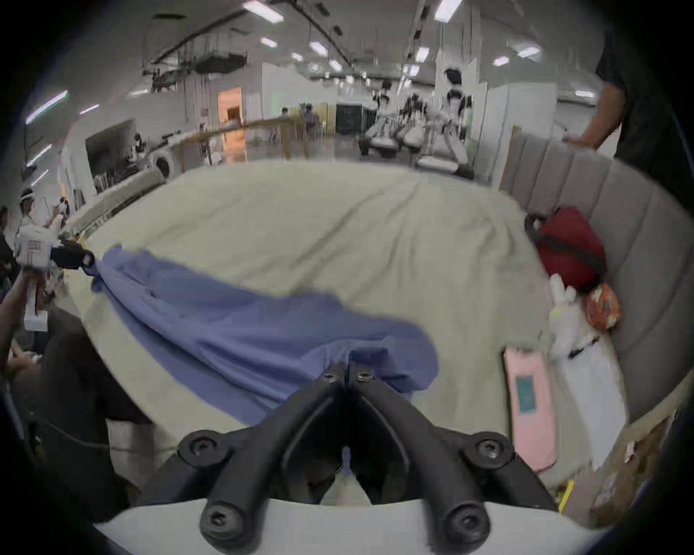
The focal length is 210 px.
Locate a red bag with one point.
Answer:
(566, 241)

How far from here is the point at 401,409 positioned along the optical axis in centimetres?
7.0

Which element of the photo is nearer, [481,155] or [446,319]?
[446,319]

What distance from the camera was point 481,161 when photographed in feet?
8.656

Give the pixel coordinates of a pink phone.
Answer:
[529,406]

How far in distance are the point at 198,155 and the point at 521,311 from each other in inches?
138.94

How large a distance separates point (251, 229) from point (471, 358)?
44.1 cm

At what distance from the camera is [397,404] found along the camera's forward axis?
0.072 metres

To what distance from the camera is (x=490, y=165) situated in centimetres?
236.3

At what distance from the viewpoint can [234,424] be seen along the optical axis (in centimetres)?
13.1

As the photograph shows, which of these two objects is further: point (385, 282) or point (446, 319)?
point (385, 282)

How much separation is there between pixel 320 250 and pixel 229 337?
0.681ft

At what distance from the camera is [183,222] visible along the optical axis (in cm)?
43.5

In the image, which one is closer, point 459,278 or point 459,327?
point 459,327

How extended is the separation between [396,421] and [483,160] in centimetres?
390.1

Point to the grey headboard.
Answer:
(639, 241)

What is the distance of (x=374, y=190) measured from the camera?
0.583m

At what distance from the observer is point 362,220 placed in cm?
42.7

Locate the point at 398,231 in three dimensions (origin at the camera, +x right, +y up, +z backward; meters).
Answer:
(0.104, 0.095, -0.399)

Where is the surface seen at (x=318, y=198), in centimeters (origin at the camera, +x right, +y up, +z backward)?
(-7.6, 21.3, -52.1)
